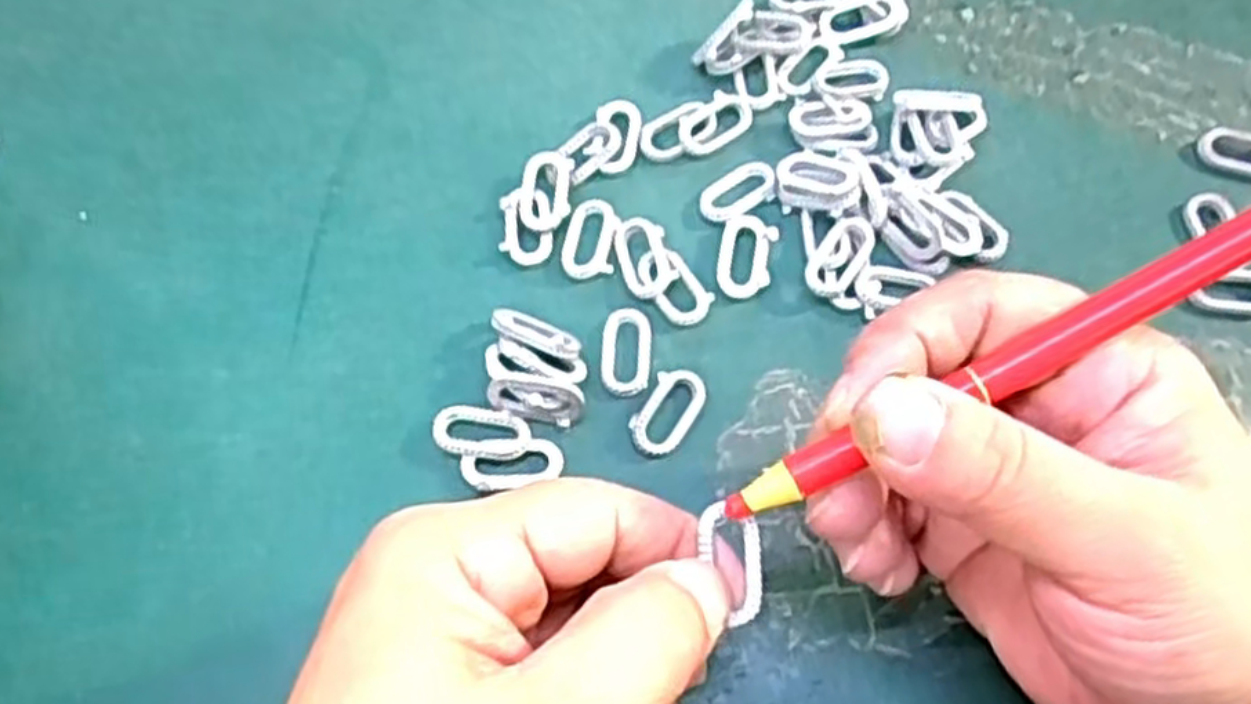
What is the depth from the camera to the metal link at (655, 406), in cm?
26.6
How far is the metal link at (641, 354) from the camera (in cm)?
27.3
